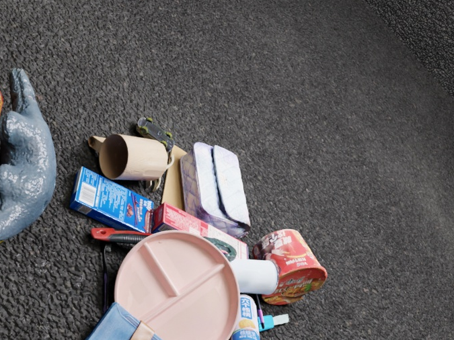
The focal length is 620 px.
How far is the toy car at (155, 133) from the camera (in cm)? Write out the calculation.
Endpoints: (137, 122), (174, 143)
Real span: about 8.9 cm
Span in pixels = sqrt((174 - 137)^2 + (143 - 122)^2) = 43 px
Distance from the camera = focal length * real span / span in pixels = 620 * 8.9 / 43 = 128.3 cm
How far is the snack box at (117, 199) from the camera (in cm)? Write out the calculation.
Endpoints: (73, 186), (151, 222)
Real span: about 15.6 cm
Span in pixels = sqrt((151 - 73)^2 + (222 - 186)^2) = 86 px
Distance from the camera = focal length * real span / span in pixels = 620 * 15.6 / 86 = 112.5 cm
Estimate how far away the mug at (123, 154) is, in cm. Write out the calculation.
Endpoints: (98, 156), (168, 156)
Real span: about 13.4 cm
Span in pixels = 168 - 98 = 70 px
Distance from the camera = focal length * real span / span in pixels = 620 * 13.4 / 70 = 118.7 cm
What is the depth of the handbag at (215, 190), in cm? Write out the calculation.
Endpoints: (217, 145), (232, 235)
Real span: about 18.8 cm
Span in pixels = sqrt((232 - 217)^2 + (235 - 145)^2) = 91 px
Distance from the camera = focal length * real span / span in pixels = 620 * 18.8 / 91 = 128.1 cm
